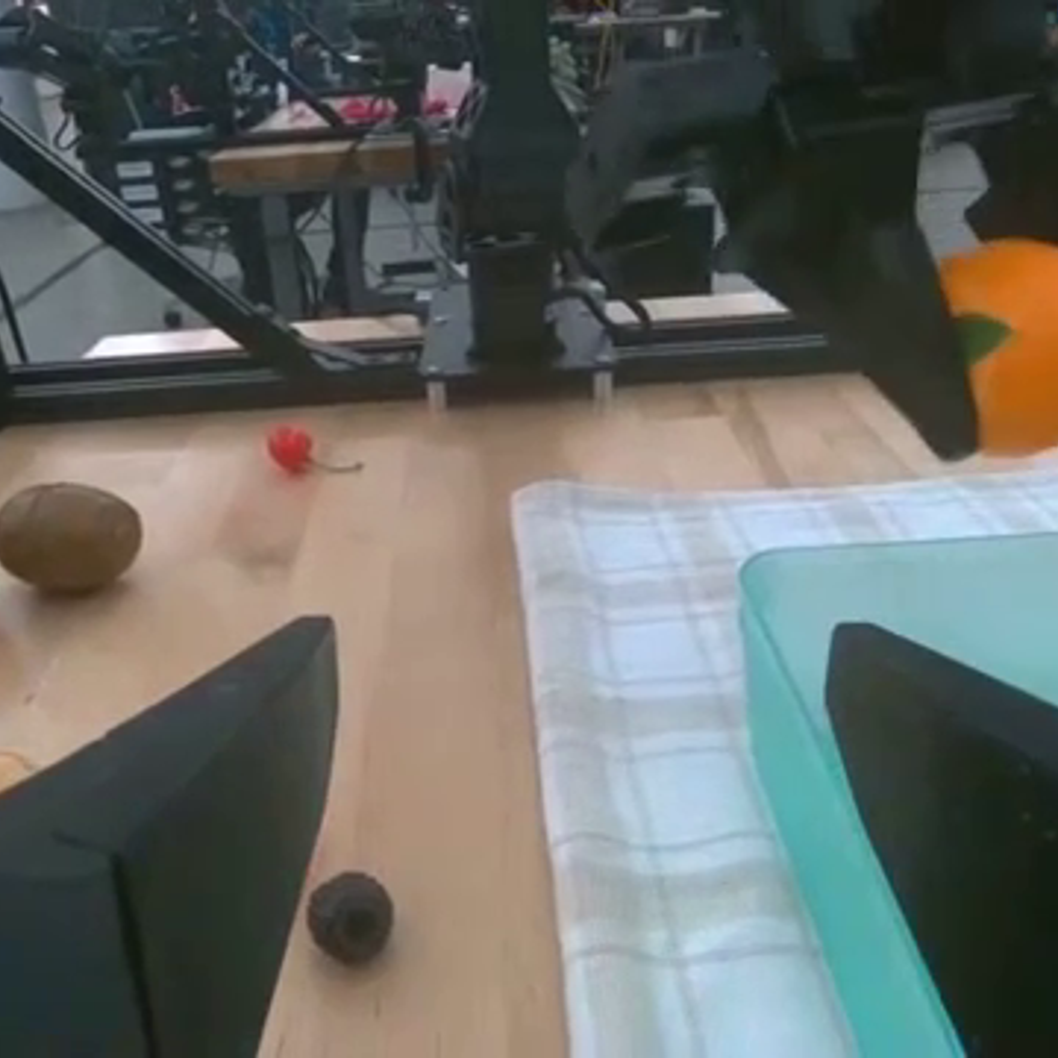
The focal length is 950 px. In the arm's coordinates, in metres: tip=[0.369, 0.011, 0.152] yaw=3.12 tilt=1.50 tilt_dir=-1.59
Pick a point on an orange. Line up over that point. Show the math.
Orange: at (1038, 336)
Going straight down, the gripper lands: below the picture
Gap right in the picture ≈ 0.114 m
Gap up in the picture ≈ 0.120 m
Picture right, in the arm's axes = (cos(yaw), sin(yaw)) = (cos(3.12), sin(3.12)) = (-1.000, 0.022)
Picture up, in the arm's axes = (-sin(yaw), cos(yaw)) = (-0.022, -1.000)
Move = gap right * picture right + gap up * picture up = 0.114 * (-1.000, 0.022) + 0.120 * (-0.022, -1.000) = (-0.117, -0.117) m
New position = tip + move = (0.369, 0.011) + (-0.117, -0.117) = (0.252, -0.106) m
Length of the move = sqrt((-0.117)^2 + (-0.117)^2) = 0.165 m
Already lined up (within 0.02 m)? 0.165 >= 0.02, so no
